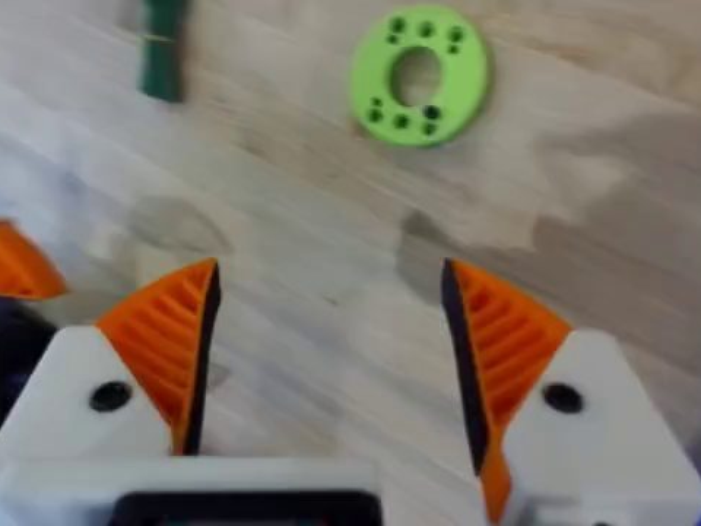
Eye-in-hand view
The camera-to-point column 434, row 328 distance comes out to 385 mm.
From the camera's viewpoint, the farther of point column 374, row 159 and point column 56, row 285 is point column 374, row 159.
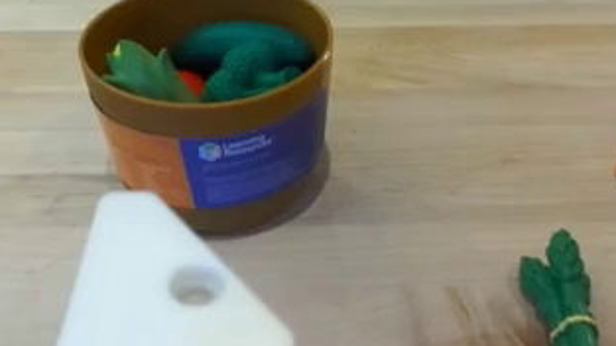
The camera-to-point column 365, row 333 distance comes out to 359 mm.
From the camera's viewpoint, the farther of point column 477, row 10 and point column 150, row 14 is point column 477, row 10.
